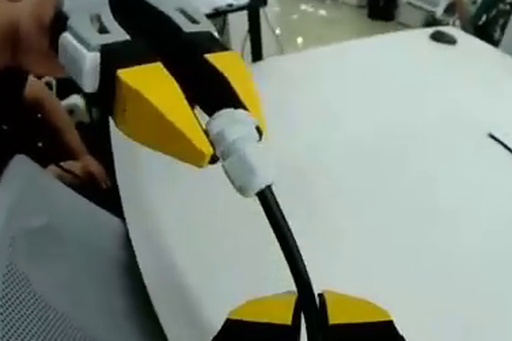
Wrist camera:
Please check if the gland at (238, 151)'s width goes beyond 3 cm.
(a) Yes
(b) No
(b) No
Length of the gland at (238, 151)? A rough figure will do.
3 cm
